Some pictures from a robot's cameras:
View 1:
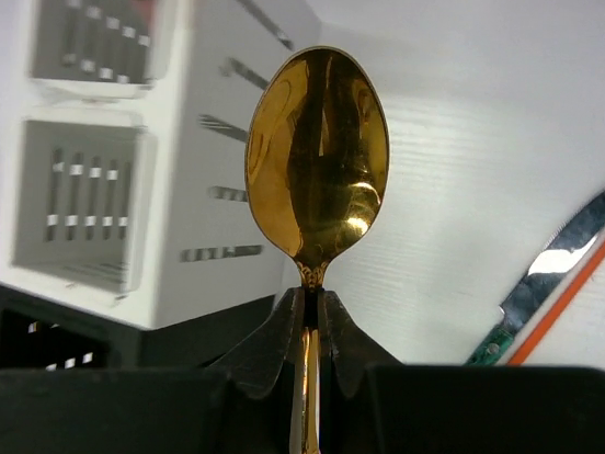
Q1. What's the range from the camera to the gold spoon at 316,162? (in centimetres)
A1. Approximately 12.5 centimeters.

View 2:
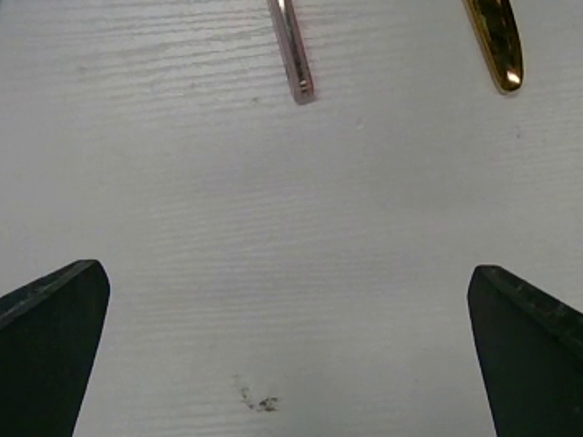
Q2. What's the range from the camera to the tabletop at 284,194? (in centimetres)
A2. Approximately 27.2 centimeters.

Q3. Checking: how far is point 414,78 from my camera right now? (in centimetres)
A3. Approximately 26.8 centimeters.

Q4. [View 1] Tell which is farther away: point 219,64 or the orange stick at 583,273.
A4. The orange stick at 583,273.

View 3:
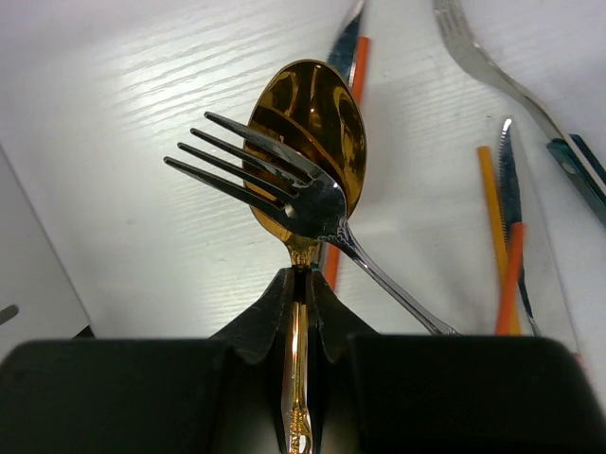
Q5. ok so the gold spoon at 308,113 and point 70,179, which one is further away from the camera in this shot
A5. Point 70,179.

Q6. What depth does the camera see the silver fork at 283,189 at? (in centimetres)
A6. Approximately 12.3 centimeters.

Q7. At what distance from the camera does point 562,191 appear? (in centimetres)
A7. Approximately 15.9 centimeters.

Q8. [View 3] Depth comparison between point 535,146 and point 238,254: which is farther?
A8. Point 238,254.

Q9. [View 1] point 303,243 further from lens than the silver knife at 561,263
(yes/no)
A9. No.

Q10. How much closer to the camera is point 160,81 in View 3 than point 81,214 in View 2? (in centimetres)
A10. 10.4 centimeters.

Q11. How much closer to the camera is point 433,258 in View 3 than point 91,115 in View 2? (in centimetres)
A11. 9.7 centimeters.

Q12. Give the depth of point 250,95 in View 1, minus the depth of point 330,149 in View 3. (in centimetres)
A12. 9.4 centimeters.

